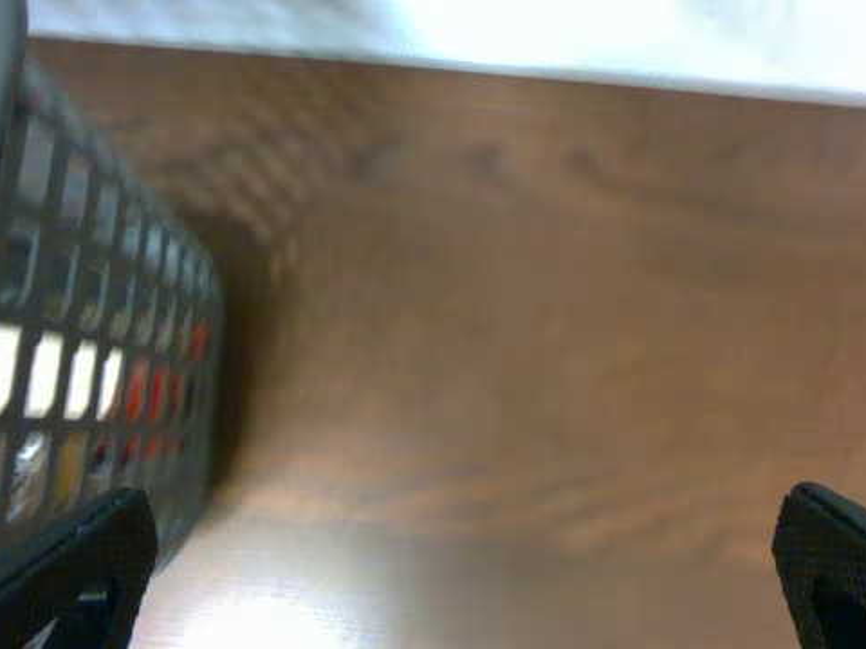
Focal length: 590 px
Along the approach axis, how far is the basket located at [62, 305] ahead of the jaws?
about 128 mm
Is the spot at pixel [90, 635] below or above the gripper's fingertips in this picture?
below
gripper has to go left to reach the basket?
yes
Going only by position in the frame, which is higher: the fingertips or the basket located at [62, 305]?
the basket located at [62, 305]
